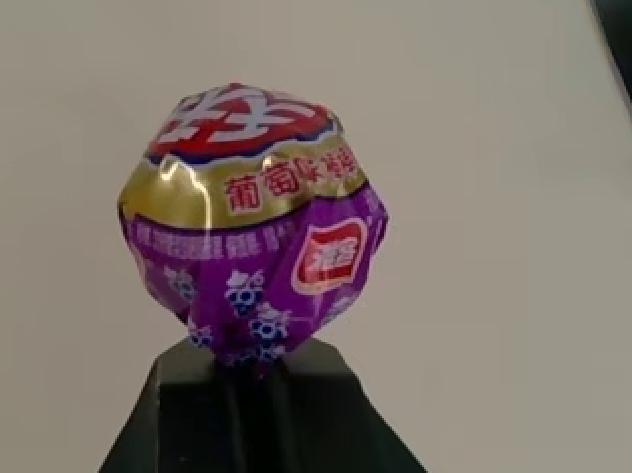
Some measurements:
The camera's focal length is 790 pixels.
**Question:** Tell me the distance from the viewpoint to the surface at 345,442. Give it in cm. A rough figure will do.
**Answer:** 7 cm

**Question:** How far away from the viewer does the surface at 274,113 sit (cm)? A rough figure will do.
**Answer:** 9 cm

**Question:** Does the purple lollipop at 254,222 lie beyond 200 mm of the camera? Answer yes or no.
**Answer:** no

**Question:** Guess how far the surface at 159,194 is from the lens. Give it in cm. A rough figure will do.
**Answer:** 8 cm

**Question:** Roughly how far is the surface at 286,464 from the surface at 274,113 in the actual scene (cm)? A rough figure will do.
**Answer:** 4 cm

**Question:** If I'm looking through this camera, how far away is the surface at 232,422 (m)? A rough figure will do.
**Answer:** 0.08 m

